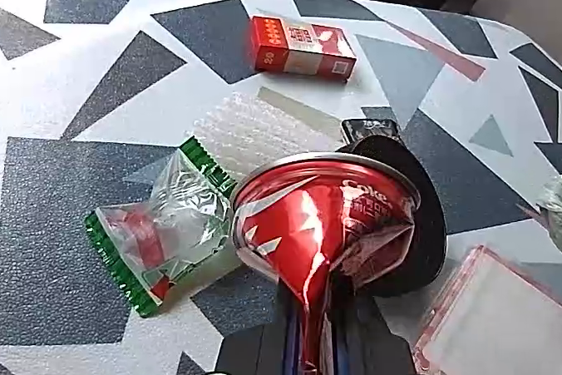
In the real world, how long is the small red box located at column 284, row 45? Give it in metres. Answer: Best guess, 0.093 metres.
